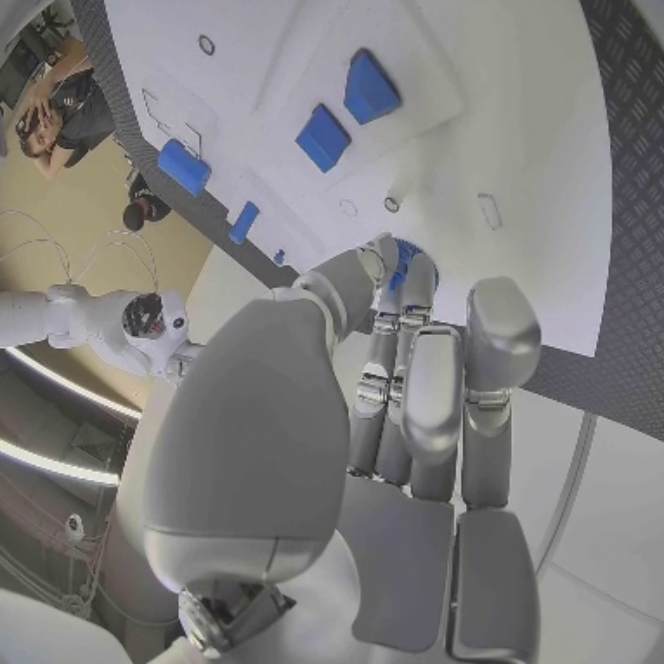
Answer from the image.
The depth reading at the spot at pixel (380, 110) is eight centimetres.
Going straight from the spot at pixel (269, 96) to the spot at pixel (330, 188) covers six centimetres.
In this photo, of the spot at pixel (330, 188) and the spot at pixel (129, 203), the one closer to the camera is the spot at pixel (330, 188).
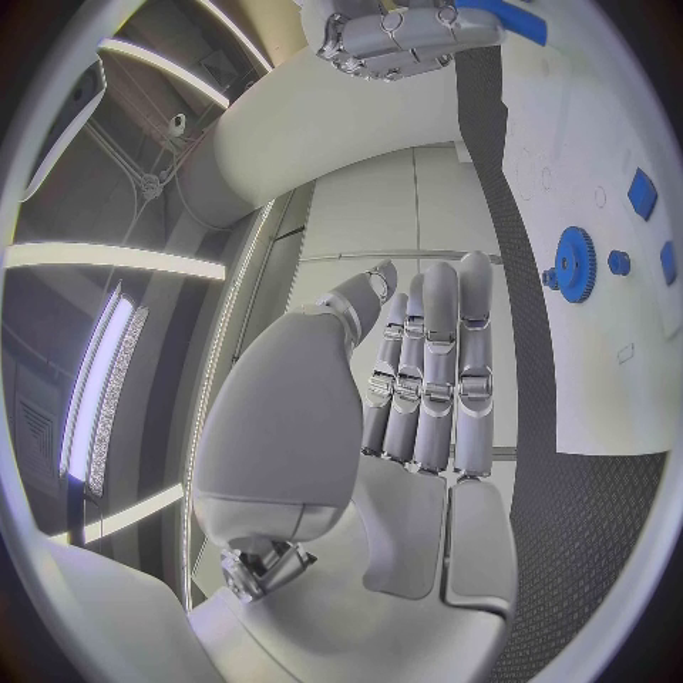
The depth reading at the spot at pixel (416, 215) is ninety-four centimetres.
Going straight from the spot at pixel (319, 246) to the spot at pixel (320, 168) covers thirty-nine centimetres.
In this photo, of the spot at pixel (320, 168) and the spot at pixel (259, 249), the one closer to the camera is the spot at pixel (320, 168).
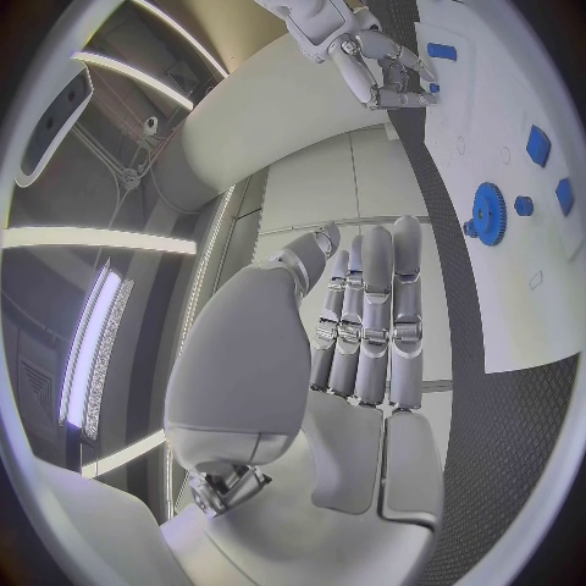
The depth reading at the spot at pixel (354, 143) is one hundred eight centimetres.
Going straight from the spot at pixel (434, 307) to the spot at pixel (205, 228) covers one hundred seventy-one centimetres.
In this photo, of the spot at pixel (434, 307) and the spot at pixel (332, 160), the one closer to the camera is the spot at pixel (434, 307).
